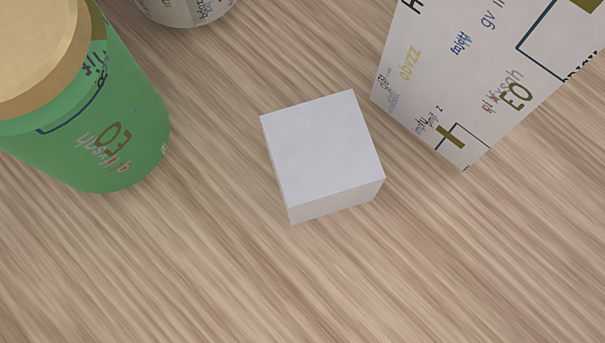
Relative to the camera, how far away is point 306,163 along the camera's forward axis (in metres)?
0.22

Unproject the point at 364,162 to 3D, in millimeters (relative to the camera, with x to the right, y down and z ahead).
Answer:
(28, -4, 217)

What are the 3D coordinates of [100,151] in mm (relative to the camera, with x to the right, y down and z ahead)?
(-86, -9, 207)

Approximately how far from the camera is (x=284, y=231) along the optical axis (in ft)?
0.83

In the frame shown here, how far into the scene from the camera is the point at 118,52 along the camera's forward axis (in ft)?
0.63

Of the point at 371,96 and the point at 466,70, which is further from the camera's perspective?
the point at 371,96

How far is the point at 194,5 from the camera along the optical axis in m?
0.26

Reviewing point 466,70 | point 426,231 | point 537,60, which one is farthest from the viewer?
point 426,231

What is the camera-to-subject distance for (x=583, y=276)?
0.808ft

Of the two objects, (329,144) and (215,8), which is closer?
(329,144)

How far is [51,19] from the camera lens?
0.526 feet

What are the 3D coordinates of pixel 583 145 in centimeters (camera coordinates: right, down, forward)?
(15.3, -1.4, 26.5)

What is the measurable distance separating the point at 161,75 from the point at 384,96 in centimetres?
12.7

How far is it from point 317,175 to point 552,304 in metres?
0.14

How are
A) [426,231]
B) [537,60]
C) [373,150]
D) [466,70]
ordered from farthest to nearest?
[426,231]
[373,150]
[466,70]
[537,60]

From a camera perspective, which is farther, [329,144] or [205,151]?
[205,151]

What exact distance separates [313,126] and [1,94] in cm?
12.1

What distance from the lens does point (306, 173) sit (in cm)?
21.5

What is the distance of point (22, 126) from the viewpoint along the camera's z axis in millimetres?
170

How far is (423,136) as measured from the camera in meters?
0.26

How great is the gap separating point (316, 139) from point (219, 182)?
0.07m

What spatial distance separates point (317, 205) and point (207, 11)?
0.13 m

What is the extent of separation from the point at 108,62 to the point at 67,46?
23 millimetres
